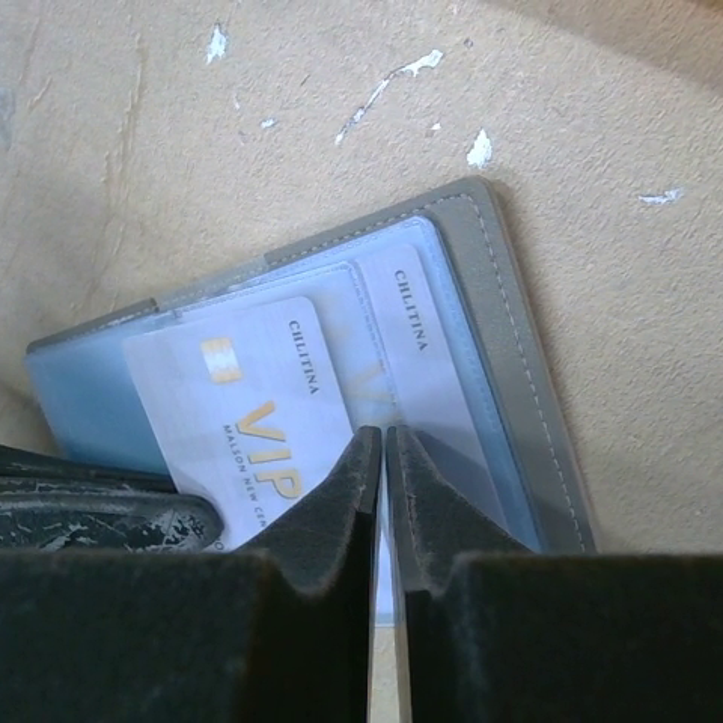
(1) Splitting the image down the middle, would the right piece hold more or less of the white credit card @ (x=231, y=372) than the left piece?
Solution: Less
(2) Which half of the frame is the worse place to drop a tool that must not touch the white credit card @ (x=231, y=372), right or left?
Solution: Left
